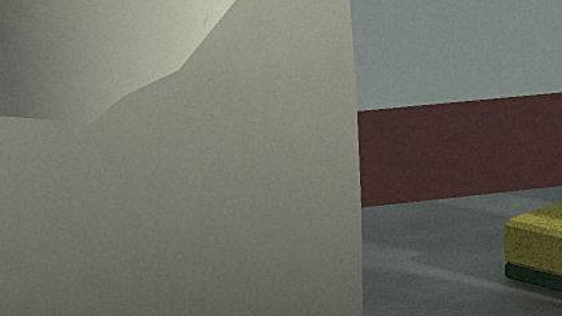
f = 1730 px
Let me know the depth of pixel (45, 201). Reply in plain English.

Somewhere near 320 millimeters.

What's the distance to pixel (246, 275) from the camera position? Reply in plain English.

The camera is 326 millimeters from pixel (246, 275).

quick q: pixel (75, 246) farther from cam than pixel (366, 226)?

no

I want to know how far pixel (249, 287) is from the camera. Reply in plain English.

About 327 millimeters from the camera.

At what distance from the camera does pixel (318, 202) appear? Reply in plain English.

The camera is 321 millimeters from pixel (318, 202).

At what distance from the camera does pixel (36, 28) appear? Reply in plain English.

Roughly 310 millimeters.

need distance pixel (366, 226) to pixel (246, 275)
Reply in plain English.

Roughly 471 millimeters.

